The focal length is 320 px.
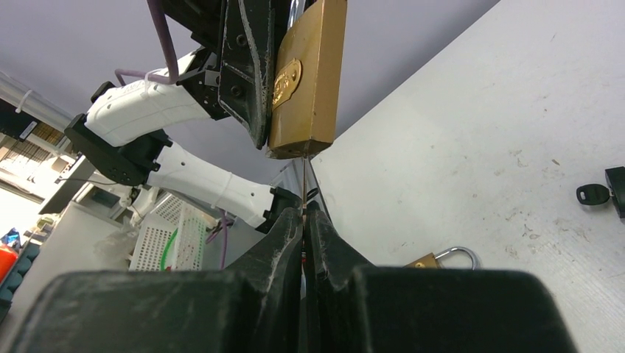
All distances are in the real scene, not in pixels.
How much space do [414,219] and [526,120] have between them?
22.9cm

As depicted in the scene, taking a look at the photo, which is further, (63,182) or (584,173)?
(63,182)

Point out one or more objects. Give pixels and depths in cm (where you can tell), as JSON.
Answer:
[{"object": "brass padlock", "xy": [309, 81], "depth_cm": 11.0}, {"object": "key", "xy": [304, 183]}]

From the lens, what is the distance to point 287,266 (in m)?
0.08

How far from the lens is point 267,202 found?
0.55 metres

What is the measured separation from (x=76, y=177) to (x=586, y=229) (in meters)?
1.12

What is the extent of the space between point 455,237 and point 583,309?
162 mm

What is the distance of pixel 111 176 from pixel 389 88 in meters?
0.63

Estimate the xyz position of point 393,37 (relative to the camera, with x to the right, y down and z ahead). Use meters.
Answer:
(0.190, -0.314, 0.722)

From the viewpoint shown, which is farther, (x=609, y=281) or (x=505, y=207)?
(x=505, y=207)

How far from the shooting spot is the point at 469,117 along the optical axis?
56.8 centimetres

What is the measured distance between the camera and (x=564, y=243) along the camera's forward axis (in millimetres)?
374

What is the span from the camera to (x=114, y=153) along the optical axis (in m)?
0.43

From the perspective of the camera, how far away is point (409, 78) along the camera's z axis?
2.443 ft

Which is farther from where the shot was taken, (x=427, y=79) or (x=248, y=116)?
(x=427, y=79)

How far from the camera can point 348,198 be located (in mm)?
661

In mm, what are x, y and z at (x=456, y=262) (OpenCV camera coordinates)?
(205, 121, 445)

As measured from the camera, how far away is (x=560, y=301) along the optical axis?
0.35 m
